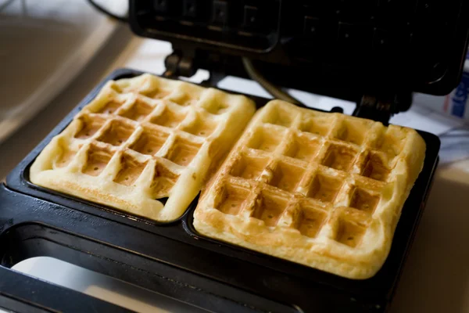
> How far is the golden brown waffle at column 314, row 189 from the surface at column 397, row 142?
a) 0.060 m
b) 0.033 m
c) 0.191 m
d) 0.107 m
a
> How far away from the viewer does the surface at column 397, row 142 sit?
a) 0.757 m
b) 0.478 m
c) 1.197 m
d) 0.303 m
b
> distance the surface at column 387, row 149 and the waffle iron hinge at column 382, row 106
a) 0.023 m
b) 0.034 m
b
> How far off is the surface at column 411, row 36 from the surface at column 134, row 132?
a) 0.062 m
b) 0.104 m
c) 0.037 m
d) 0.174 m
d
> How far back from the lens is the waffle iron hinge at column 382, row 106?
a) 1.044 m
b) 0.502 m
b
